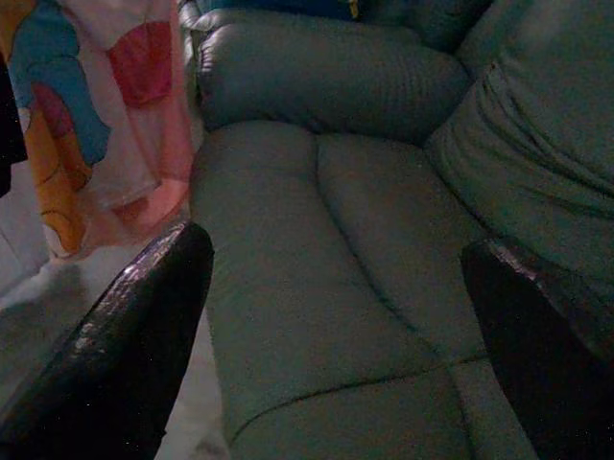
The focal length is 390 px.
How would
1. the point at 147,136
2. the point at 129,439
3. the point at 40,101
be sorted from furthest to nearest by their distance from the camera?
1. the point at 147,136
2. the point at 40,101
3. the point at 129,439

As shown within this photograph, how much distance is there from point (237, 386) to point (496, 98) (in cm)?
68.8

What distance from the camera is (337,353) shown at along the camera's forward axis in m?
0.444

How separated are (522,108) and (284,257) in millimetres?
504

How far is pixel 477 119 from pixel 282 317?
580mm

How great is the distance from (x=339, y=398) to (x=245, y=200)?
1.142 ft

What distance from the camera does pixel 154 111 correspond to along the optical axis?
0.747 meters

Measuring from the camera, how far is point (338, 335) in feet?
1.515

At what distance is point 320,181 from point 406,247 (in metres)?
0.213

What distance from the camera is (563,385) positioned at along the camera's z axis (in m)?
0.067

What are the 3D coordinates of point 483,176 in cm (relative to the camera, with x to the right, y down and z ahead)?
(33.1, -9.1, 73.1)

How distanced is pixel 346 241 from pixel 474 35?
2.123 feet

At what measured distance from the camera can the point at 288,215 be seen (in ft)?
2.035

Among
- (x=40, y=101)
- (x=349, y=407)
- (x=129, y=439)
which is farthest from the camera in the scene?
(x=40, y=101)

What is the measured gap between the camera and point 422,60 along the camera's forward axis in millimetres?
871

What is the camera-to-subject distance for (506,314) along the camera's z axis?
0.271 ft

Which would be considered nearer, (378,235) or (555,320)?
(555,320)

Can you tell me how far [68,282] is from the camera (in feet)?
3.314

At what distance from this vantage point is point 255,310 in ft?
1.601

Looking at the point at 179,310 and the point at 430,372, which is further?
the point at 430,372

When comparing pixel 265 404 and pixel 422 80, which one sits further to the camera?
pixel 422 80

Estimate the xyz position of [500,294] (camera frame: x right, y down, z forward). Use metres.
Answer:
(0.042, 0.015, 0.085)

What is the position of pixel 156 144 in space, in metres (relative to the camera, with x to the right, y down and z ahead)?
(-0.305, -0.164, 0.787)
